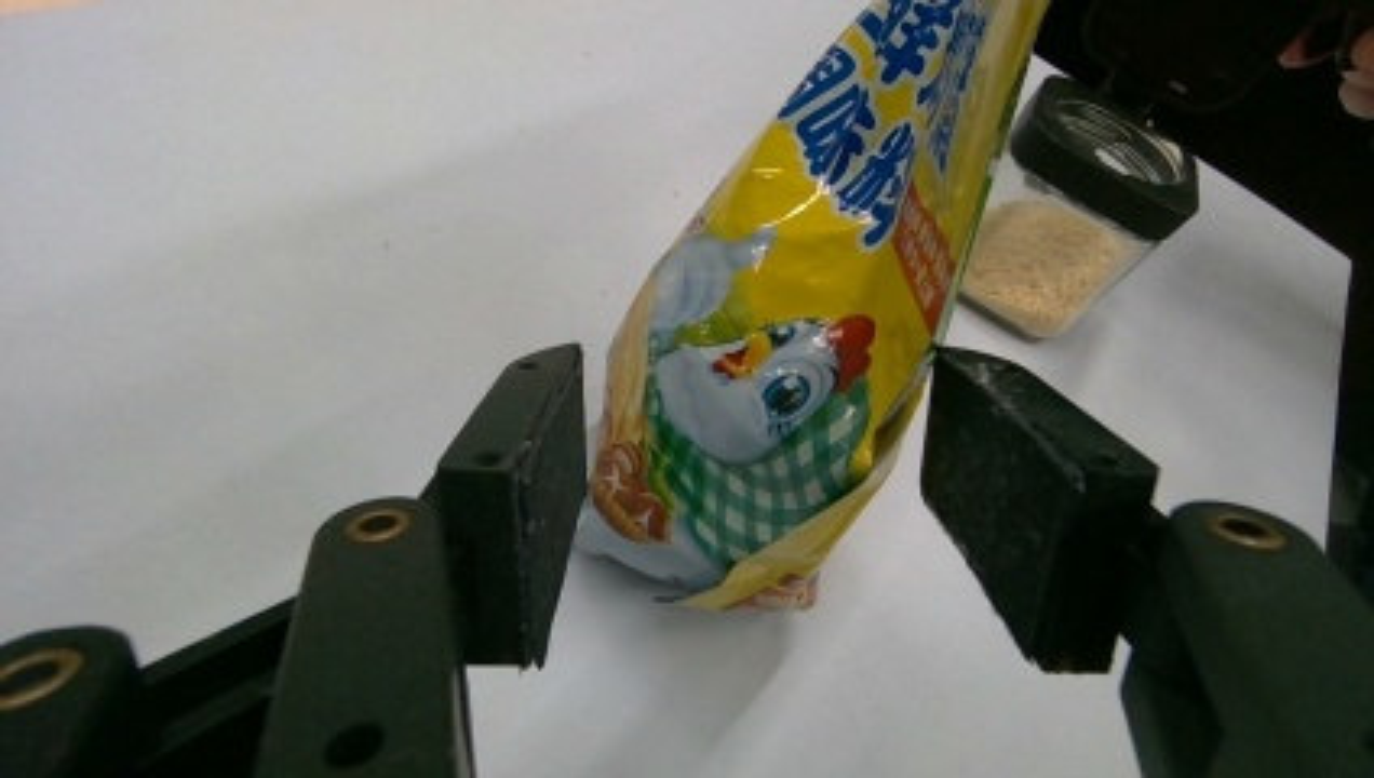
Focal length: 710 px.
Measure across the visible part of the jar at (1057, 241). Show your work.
Actual size ~ 10.5 cm
Endpoints: (1006, 326), (1135, 117)
Apparent size = sqrt((1135 - 1006)**2 + (326 - 117)**2) = 246 px
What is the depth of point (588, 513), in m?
0.18
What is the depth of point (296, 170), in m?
0.25
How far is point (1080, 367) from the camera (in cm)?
32.6
